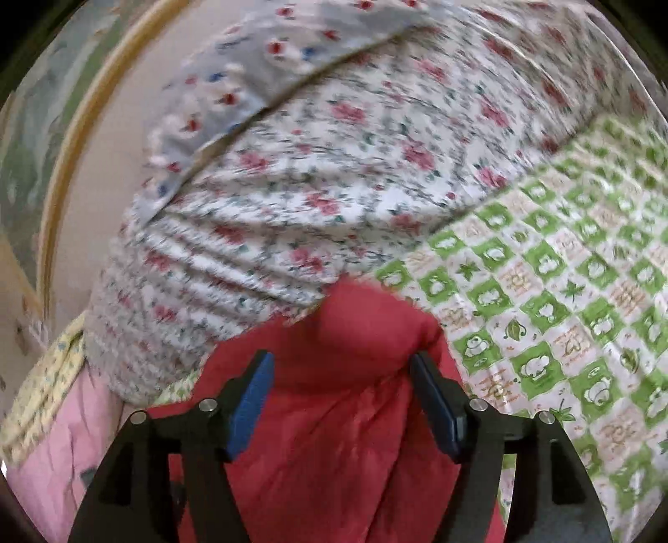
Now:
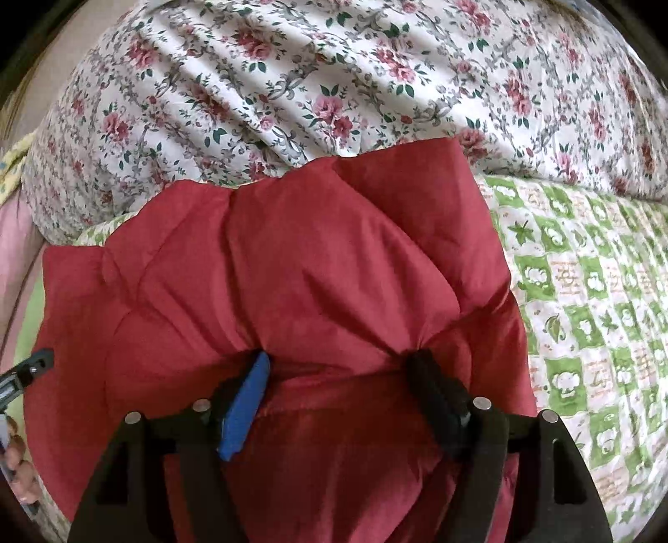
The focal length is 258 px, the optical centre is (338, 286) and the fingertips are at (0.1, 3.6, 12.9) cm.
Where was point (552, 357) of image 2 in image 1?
[516, 354]
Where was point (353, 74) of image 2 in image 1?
[300, 229]
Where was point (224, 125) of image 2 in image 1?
[243, 293]
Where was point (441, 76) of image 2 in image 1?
[357, 188]
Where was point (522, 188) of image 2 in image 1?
[460, 229]
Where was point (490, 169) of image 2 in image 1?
[433, 228]
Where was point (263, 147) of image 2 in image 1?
[275, 299]
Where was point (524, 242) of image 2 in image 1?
[471, 276]
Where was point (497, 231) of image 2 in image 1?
[448, 281]
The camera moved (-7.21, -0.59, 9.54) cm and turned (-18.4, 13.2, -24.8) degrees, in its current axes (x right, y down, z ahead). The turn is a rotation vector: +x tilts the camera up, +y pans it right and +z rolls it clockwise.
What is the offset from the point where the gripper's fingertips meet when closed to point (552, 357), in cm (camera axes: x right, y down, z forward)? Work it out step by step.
In image 1: (516, 354)
Lens distortion: too large to triangulate
Depth ≈ 13.6 cm
Right of the camera ≈ 15.9 cm
Down from the camera ≈ 5.3 cm
Offset = (right, down, depth) - fingertips = (15.9, 5.3, 13.6) - (0.1, 3.6, 12.9) = (15.8, 1.7, 0.7) cm
Between the fingers? no
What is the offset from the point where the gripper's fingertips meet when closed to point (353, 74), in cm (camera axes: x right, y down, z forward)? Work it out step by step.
In image 1: (300, 229)
Lens distortion: too large to triangulate
Depth ≈ 17.6 cm
Right of the camera ≈ 1.4 cm
Down from the camera ≈ -19.4 cm
Offset = (right, down, depth) - fingertips = (1.4, -19.4, 17.6) - (0.1, 3.6, 12.9) = (1.3, -23.0, 4.7) cm
Between the fingers? no
